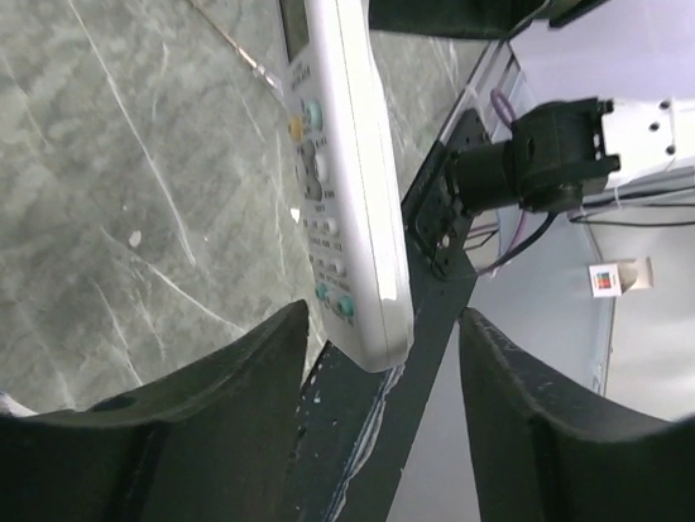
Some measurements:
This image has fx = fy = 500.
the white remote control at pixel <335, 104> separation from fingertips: 6.3 cm.
